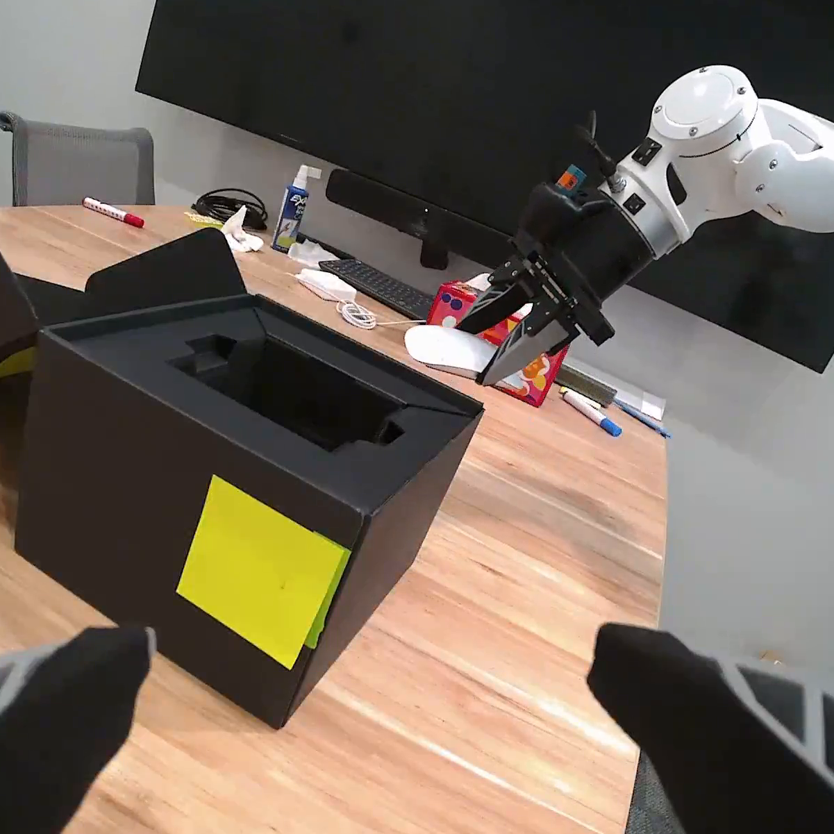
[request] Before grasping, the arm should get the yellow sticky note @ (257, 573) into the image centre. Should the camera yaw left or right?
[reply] left
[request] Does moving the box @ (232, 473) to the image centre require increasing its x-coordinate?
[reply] yes
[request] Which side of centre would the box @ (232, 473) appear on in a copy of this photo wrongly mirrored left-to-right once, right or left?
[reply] right
